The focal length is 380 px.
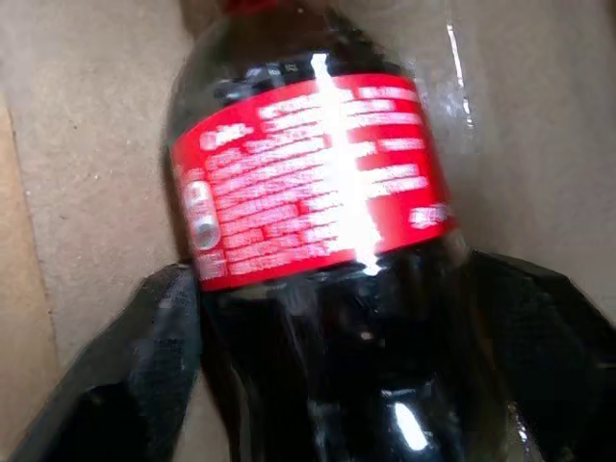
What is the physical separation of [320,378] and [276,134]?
0.048 m

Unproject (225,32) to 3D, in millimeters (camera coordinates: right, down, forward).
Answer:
(-17, -44, 83)

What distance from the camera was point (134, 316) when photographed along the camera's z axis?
2.80 inches

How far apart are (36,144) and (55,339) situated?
4.8 cm

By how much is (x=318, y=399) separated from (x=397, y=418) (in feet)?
0.050

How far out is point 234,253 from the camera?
0.257 feet

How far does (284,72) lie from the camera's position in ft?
0.249

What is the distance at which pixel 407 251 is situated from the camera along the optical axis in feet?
0.236

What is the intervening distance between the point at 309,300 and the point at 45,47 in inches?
3.77

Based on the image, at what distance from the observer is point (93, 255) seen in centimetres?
9.3

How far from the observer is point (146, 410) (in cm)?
6.6

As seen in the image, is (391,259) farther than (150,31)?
No

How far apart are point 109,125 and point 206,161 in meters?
0.038

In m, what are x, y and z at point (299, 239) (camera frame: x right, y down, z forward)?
(-0.001, 0.002, 0.073)

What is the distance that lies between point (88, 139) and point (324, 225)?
6.9 centimetres

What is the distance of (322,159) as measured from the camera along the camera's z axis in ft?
0.241

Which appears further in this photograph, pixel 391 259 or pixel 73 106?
pixel 73 106

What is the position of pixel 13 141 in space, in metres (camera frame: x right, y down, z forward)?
(-0.071, -0.022, 0.092)

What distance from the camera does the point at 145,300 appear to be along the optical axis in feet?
0.243

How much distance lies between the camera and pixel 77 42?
10.1 cm

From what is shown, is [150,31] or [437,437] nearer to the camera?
[437,437]
